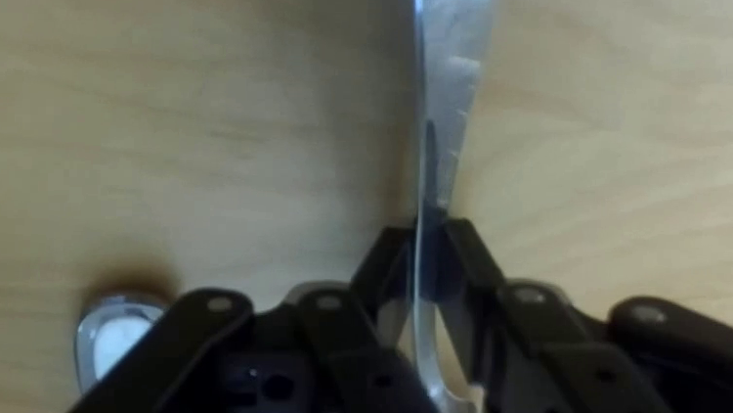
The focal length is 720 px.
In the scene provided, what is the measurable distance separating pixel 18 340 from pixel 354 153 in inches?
3.78

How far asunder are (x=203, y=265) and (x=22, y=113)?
0.181 ft

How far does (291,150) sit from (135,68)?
3.9cm

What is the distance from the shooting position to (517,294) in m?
0.132

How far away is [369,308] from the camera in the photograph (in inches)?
5.13

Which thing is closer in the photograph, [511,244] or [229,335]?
[229,335]

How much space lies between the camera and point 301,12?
146mm

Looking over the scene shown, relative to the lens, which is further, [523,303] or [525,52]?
[525,52]

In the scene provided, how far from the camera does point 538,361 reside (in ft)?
0.357

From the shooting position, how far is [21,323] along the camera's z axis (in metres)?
0.171

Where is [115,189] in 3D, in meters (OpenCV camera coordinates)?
(-0.057, -0.004, 0.158)

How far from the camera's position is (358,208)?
0.569 feet

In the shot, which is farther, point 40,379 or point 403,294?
point 40,379

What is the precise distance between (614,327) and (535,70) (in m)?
0.064

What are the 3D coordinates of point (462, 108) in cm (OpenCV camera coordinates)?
(2.1, -2.2, 16.1)

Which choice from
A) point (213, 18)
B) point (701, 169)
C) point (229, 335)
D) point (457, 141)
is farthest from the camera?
point (701, 169)

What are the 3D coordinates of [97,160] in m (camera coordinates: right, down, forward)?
(-0.060, -0.010, 0.153)

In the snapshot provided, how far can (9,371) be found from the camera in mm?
177

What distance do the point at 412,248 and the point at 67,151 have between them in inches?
3.22

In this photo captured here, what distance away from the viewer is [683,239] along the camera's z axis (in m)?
0.198

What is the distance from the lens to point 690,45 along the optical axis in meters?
0.169

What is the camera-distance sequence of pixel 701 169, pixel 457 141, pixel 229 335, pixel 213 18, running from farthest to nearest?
pixel 701 169 → pixel 457 141 → pixel 213 18 → pixel 229 335
